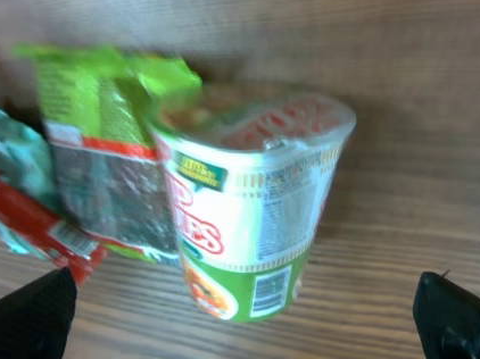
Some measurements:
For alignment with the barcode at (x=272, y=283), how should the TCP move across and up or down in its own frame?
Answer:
It's 1.3 centimeters right and 6.0 centimeters down in the gripper's frame.
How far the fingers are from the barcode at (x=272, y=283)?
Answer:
Close to 8.9 centimeters.
